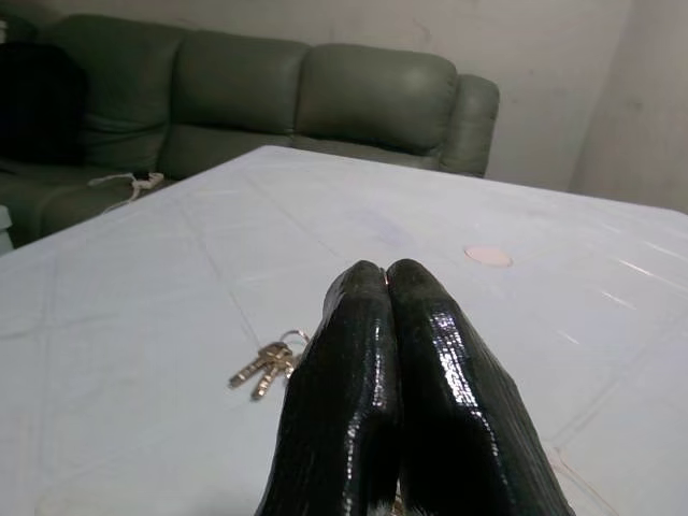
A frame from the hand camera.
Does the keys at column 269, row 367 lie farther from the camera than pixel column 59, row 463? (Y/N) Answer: Y
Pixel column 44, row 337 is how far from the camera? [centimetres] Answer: around 24.4 cm
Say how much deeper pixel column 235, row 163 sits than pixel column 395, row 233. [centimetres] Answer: around 19.7 cm
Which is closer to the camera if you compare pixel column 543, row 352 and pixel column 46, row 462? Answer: pixel column 46, row 462
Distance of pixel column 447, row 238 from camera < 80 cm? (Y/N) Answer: Y
